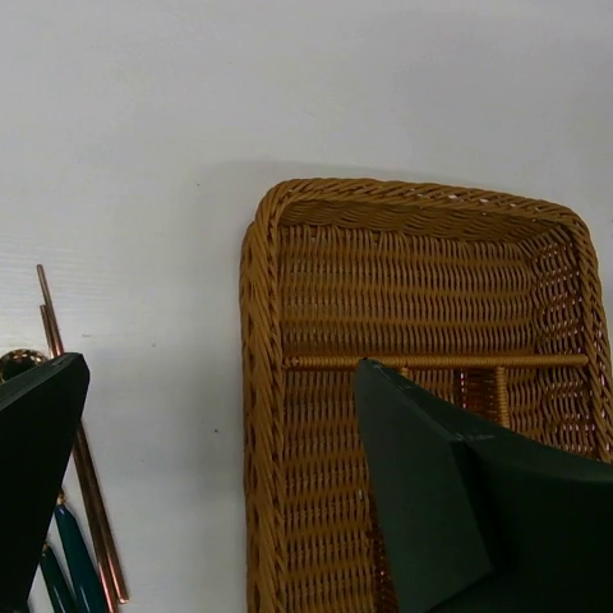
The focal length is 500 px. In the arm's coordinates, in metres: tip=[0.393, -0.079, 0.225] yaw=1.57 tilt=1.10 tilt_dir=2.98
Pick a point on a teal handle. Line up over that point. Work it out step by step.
Teal handle: pixel (81, 584)
Going straight down, the gripper lands at: (136, 390)
Offset right in the image ~ -0.030 m
Offset up in the image ~ -0.121 m
Image right, in the arm's axes = (cos(yaw), sin(yaw)) = (cos(1.57), sin(1.57)) = (0.001, 1.000)
Image up, in the arm's axes = (-sin(yaw), cos(yaw)) = (-1.000, 0.001)
Move = offset right * image right + offset up * image up = -0.030 * (0.001, 1.000) + (-0.121) * (-1.000, 0.001) = (0.121, -0.030) m
Goal = tip + move = (0.393, -0.079) + (0.121, -0.030) = (0.514, -0.109) m
Distance to move = sqrt(0.121**2 + (-0.030)**2) = 0.125 m
Lined up already (within 0.02 m)? 0.125 >= 0.02, so no
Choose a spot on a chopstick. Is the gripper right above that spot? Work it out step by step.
Chopstick: pixel (113, 580)
Going straight down, the gripper lands at: (136, 390)
Offset right in the image ~ -0.010 m
Offset up in the image ~ -0.122 m
Image right, in the arm's axes = (cos(yaw), sin(yaw)) = (cos(1.57), sin(1.57)) = (0.001, 1.000)
Image up, in the arm's axes = (-sin(yaw), cos(yaw)) = (-1.000, 0.001)
Move = offset right * image right + offset up * image up = -0.010 * (0.001, 1.000) + (-0.122) * (-1.000, 0.001) = (0.122, -0.010) m
Goal = tip + move = (0.393, -0.079) + (0.122, -0.010) = (0.515, -0.089) m
Distance to move = sqrt(0.122**2 + (-0.010)**2) = 0.122 m
Lined up (within 0.02 m)? 0.122 >= 0.02, so no
